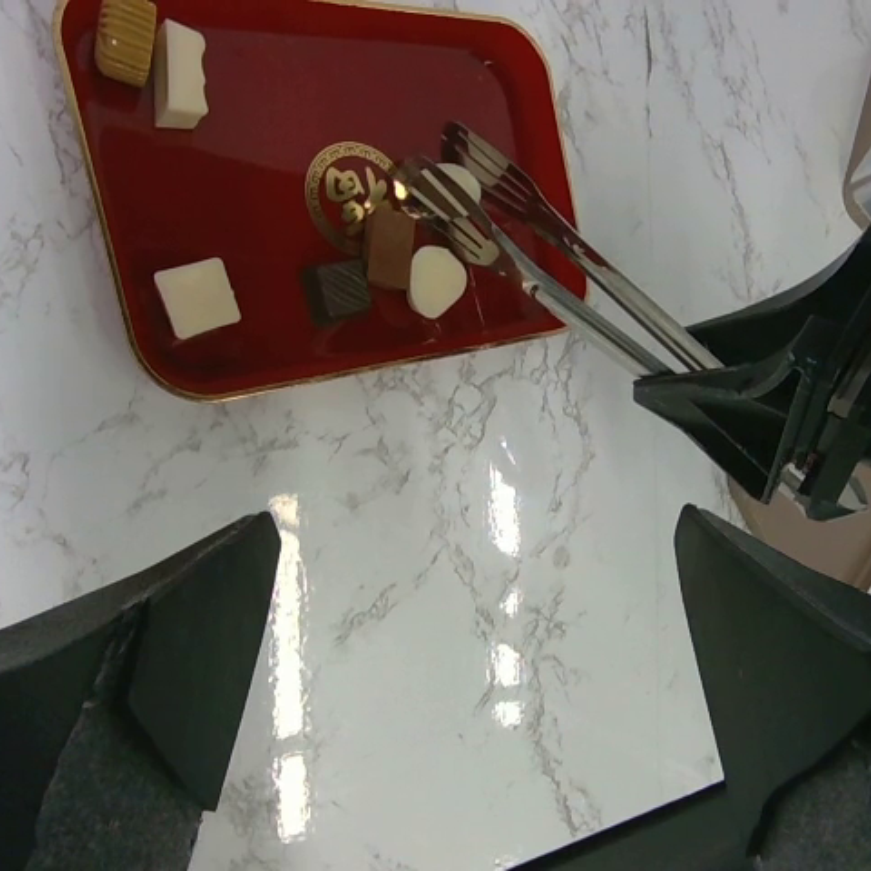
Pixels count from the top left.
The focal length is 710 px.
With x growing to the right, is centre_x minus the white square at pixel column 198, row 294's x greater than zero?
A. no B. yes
B
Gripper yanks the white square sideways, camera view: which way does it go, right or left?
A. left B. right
B
